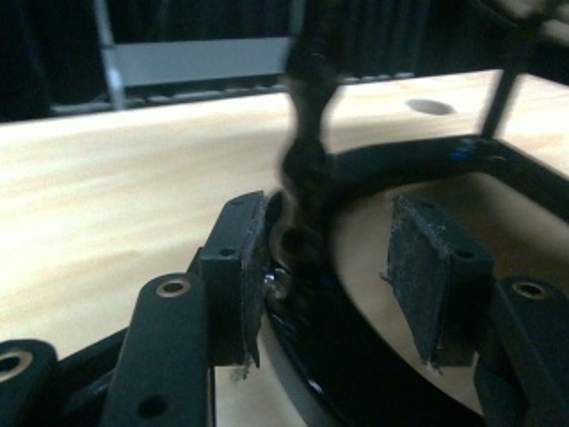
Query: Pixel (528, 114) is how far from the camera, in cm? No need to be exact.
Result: 40 centimeters.
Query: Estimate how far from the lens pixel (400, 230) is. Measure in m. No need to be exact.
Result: 0.10 meters.
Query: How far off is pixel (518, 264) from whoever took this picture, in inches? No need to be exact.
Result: 8 inches.
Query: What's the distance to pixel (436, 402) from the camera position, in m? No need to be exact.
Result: 0.10 meters.
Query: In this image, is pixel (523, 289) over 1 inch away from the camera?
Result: Yep.
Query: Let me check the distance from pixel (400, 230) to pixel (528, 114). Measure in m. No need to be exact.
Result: 0.39 meters.
